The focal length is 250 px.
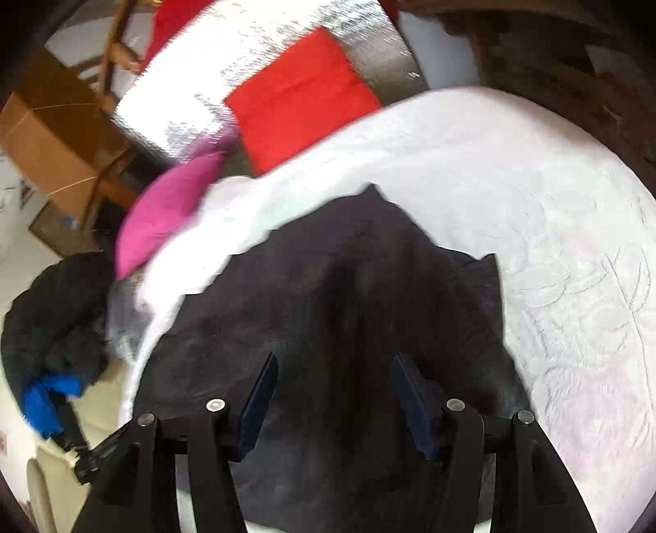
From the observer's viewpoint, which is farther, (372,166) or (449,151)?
(372,166)

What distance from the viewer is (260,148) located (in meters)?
0.586

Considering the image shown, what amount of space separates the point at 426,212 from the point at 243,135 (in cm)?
64.4

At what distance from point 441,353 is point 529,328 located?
0.080 m

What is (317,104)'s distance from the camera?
506 mm

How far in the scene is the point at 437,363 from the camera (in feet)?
0.372

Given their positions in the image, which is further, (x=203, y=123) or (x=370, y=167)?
(x=203, y=123)

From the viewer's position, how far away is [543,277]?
138mm

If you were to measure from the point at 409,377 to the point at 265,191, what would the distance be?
0.478 meters

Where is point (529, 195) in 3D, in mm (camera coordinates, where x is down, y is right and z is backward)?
(-87, 185, -171)

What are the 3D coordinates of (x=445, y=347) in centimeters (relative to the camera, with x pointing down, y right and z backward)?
(3.0, 5.7, -11.5)

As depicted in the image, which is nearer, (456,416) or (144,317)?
(456,416)

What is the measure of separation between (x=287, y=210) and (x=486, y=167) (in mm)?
283

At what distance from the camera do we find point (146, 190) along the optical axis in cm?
55.8

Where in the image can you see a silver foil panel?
(231, 53)

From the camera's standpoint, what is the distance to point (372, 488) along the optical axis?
9.3 cm

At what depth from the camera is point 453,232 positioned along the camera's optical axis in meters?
0.200

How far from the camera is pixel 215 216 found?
0.501m
